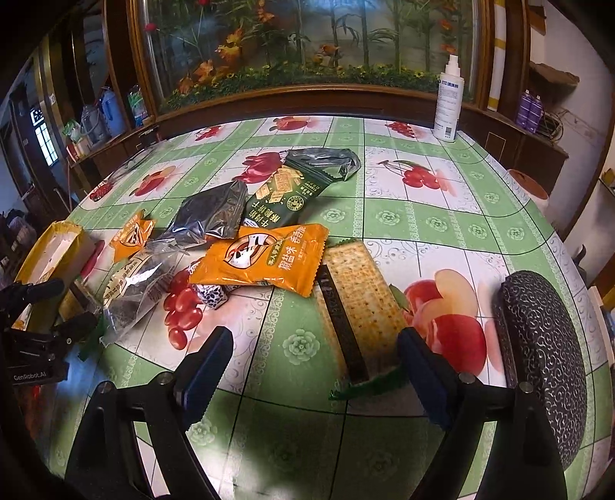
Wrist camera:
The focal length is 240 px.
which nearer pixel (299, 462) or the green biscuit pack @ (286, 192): pixel (299, 462)
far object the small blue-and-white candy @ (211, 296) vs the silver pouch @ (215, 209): the silver pouch
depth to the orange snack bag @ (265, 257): 14.4 cm
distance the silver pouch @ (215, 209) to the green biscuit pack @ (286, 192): 6.1 cm
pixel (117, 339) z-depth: 13.7 cm
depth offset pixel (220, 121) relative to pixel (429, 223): 80.4 cm
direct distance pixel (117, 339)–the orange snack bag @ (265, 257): 14.8 cm
